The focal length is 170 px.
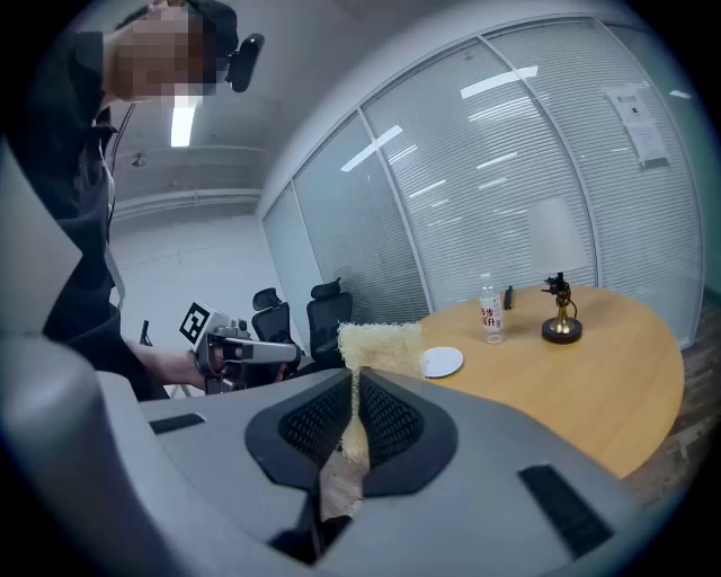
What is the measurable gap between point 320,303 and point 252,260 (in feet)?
5.31

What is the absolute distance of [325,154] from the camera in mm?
1361

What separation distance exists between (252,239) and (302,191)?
1.33m

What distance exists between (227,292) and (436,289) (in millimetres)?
2604

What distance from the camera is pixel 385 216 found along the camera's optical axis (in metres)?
1.21

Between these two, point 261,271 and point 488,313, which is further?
point 261,271

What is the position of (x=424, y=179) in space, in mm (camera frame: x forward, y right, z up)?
(957, 408, 690)

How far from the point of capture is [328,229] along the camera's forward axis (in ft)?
5.21

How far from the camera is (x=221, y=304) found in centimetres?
197.4

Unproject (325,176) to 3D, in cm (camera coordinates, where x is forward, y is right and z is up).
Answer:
(143.4, -34.5, 104.6)

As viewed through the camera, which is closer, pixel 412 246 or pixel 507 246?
pixel 507 246

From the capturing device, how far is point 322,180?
1464 millimetres

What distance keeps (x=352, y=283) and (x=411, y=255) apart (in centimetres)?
64.0

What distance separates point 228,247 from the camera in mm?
2134

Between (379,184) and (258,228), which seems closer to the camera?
(379,184)

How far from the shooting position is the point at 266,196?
2136 millimetres

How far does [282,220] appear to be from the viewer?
204.9cm

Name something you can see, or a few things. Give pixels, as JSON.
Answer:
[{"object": "yellow sponge", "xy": [376, 338]}]
